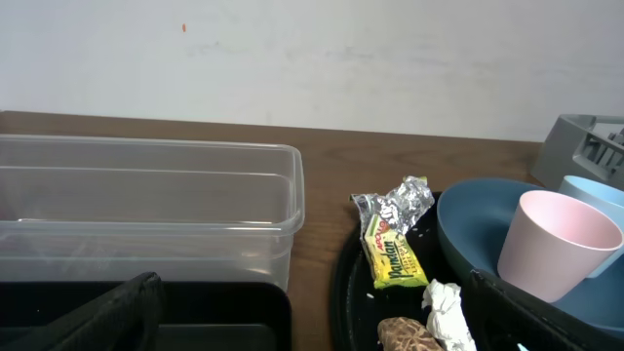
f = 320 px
Is the gripper located right or left of the white tissue at (x=447, y=327) in the camera view? left
Would the fingertips stop short of being level with the white tissue at (x=447, y=327) if the gripper moved 200 mm the way it points? Return a boolean. False
Is the round black tray at (x=363, y=305) offset to the left relative to the end effector? Return a boolean. False
Would the fingertips go beyond being level with the round black tray at (x=363, y=305) if the gripper moved 80 mm the way it points? Return a boolean. False
